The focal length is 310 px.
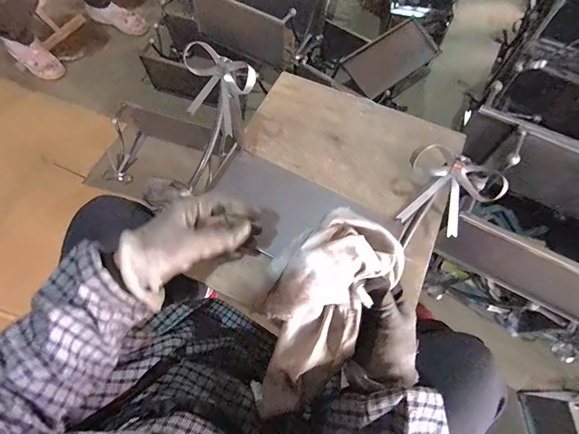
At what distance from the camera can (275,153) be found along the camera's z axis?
56.1 centimetres

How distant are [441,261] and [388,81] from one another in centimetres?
57.4

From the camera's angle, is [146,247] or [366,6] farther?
[366,6]

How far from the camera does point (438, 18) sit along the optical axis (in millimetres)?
1103

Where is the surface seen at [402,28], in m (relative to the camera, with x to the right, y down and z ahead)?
(0.360, -0.598, 0.993)

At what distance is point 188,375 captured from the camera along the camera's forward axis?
1.383ft

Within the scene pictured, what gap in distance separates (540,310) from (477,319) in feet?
1.199

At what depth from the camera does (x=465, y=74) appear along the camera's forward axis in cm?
113.7

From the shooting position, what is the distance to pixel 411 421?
290 millimetres

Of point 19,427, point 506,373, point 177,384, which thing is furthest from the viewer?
point 506,373

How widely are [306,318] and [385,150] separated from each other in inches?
14.38

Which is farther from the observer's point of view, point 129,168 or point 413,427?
point 129,168

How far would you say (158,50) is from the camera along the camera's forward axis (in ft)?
3.495

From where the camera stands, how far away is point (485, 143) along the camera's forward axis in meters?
0.607

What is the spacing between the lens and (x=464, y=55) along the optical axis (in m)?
1.178

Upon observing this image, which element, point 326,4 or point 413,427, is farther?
point 326,4

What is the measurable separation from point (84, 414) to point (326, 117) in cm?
55.9

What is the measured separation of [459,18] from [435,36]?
213 millimetres

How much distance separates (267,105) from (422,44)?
678 millimetres

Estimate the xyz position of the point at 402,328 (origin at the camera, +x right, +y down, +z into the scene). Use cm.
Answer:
(11.5, 11.3, 31.6)

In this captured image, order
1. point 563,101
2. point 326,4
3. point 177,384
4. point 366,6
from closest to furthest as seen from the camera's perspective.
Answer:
point 177,384 → point 563,101 → point 326,4 → point 366,6

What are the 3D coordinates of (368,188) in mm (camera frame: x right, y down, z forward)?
(137, -50, 541)

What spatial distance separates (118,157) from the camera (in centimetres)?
97.5
